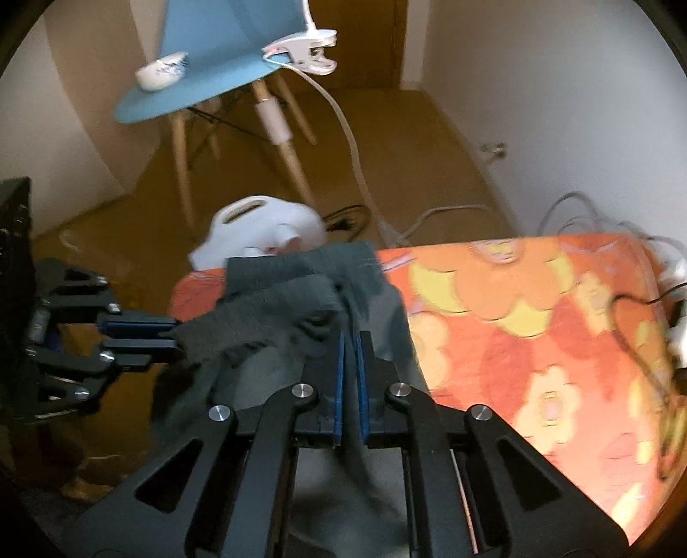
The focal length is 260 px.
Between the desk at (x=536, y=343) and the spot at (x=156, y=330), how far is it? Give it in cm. 24.4
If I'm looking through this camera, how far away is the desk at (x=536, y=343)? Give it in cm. 14.7
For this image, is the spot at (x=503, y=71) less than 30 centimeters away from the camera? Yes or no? no
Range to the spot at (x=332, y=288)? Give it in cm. 13.9
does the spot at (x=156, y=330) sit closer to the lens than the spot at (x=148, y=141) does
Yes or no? yes
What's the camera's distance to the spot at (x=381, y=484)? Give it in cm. 8.8
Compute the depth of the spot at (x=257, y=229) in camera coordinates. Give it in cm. 35.0
